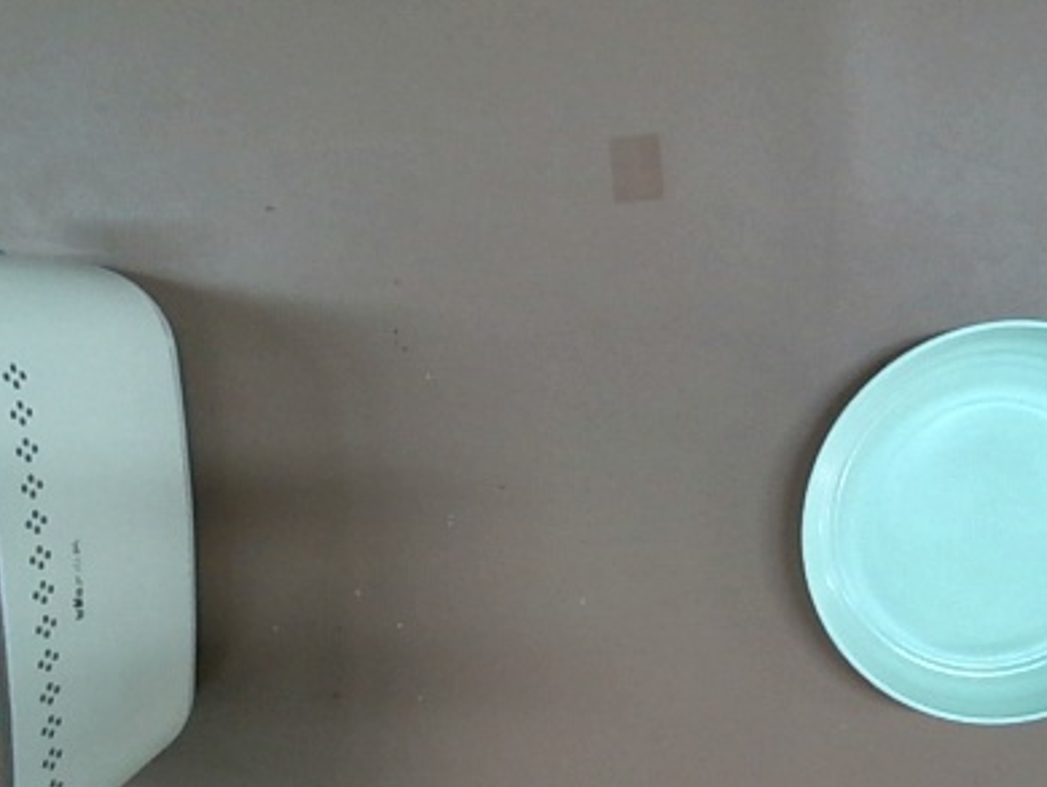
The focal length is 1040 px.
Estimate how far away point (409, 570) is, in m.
0.528
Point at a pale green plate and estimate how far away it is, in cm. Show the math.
Pixel: (1005, 519)
Edge pixels: (1006, 323), (1006, 721)
Apparent size = 721 - 323 = 398 px
Physical size: about 19.8 cm
Depth = focal length * physical size / apparent size = 1040 * 19.8 / 398 = 51.7 cm
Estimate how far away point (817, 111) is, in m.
0.486
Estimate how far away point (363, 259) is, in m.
0.499
